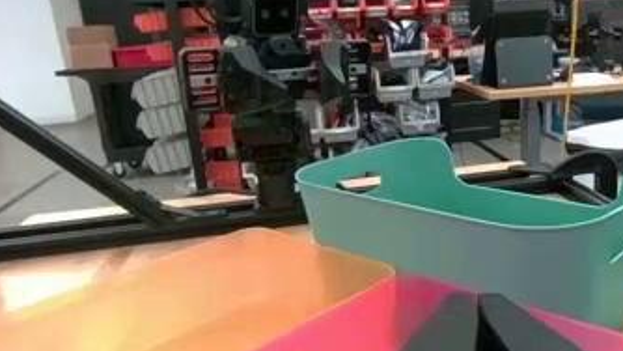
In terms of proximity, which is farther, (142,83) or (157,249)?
(142,83)

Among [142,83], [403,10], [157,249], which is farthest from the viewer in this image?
[142,83]

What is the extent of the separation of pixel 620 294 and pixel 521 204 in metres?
0.16

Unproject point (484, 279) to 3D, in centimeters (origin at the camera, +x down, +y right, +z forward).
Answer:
(6.6, 11.0, 36.9)

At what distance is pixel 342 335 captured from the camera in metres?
0.38

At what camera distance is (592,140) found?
6.913 ft

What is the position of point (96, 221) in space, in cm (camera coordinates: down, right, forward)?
(5.8, -26.2, 79.8)

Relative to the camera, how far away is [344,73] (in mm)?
588

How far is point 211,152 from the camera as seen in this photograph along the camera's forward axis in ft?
9.25

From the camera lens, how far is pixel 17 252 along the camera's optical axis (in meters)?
0.76

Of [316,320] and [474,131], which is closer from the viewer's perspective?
[316,320]

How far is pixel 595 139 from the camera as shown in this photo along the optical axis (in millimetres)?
2120

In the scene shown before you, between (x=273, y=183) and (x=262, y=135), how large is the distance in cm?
6.4

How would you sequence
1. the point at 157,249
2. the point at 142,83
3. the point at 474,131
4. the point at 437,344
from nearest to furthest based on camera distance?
the point at 437,344
the point at 157,249
the point at 142,83
the point at 474,131

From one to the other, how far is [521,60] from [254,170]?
70.67 inches

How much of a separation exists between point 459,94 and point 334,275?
2073 millimetres

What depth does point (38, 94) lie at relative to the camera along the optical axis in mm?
5210

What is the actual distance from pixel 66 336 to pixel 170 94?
2.42 m

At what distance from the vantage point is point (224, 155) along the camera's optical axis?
9.261ft

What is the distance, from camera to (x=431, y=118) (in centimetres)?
238.3

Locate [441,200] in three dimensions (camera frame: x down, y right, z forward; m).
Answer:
(0.026, 0.133, 0.602)

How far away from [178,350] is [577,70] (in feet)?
8.20

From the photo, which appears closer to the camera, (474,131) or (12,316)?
(12,316)
